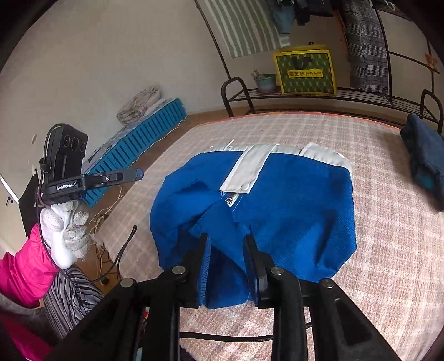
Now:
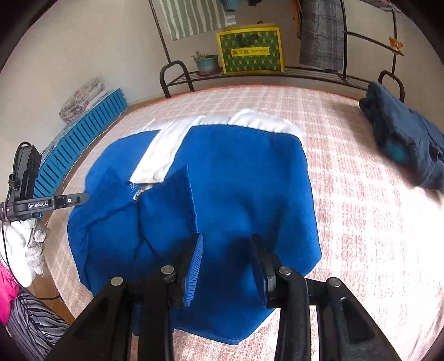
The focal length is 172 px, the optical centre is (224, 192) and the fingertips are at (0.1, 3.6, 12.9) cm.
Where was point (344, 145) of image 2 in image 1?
[383, 174]
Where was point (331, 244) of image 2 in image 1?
[364, 251]
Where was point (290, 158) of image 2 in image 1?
[342, 187]
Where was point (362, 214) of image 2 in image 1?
[390, 231]
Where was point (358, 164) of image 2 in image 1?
[393, 191]
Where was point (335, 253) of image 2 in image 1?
[366, 257]
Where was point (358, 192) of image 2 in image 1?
[389, 214]
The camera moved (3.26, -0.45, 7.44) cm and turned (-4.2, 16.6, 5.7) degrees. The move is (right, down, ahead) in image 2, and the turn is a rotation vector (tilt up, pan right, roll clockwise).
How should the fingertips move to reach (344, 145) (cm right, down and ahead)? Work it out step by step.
In image 1: (383, 174)
Lens distortion: too large to triangulate
Estimated depth ≈ 22.4 cm
Right of the camera ≈ 19.7 cm
Down from the camera ≈ -7.7 cm
From the fingertips = (right, down, depth) − fingertips = (19.7, -7.7, 22.4) − (0.1, 3.6, 12.9) = (19.6, -11.3, 9.5) cm
Would closing now pinch that exact spot? no
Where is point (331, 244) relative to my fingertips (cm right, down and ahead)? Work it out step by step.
In image 1: (364, 251)
Lens distortion: too large to triangulate
Estimated depth ≈ 14.8 cm
Right of the camera ≈ 11.3 cm
Down from the camera ≈ 5.5 cm
From the fingertips = (right, down, depth) − fingertips = (11.3, 5.5, 14.8) − (0.1, 3.6, 12.9) = (11.2, 1.9, 1.9) cm
Would closing now pinch that exact spot? no
